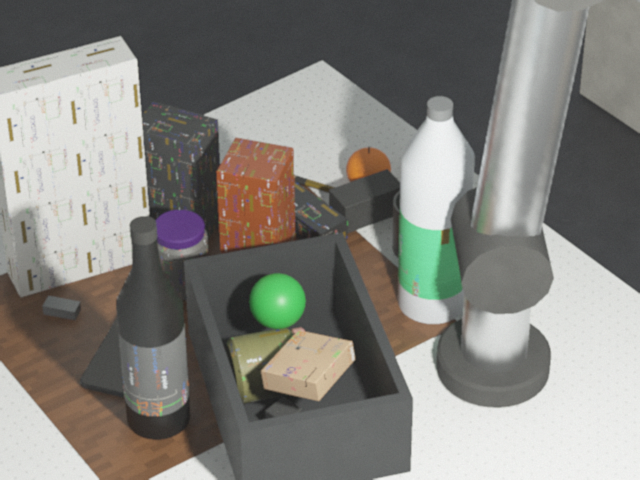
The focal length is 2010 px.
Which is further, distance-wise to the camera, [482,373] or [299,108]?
[299,108]

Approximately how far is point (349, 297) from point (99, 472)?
0.37m

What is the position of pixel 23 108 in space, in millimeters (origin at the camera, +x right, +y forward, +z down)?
(-353, 2392, -157)

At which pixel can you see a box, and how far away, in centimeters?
[181,162], 255.9 centimeters

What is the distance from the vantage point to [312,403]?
2418mm

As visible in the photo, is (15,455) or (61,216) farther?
(61,216)

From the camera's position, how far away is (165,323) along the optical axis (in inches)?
89.12

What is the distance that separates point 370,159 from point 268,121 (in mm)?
219

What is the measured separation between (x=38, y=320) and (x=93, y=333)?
2.98 inches

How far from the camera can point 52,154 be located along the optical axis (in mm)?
2453

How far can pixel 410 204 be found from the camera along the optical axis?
2422 mm

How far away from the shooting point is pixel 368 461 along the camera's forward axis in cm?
230.5

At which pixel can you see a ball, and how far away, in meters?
(277, 301), 2.377 meters

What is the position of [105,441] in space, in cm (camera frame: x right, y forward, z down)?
(-25.4, 237.6, 23.8)

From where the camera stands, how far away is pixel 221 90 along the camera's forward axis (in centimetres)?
393.4

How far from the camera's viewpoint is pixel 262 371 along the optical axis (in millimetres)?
2312

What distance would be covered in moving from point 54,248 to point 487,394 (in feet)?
1.91

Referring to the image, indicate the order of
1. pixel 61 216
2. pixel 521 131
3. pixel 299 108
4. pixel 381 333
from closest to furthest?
pixel 521 131 < pixel 381 333 < pixel 61 216 < pixel 299 108

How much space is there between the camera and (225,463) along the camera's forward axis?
234.9cm
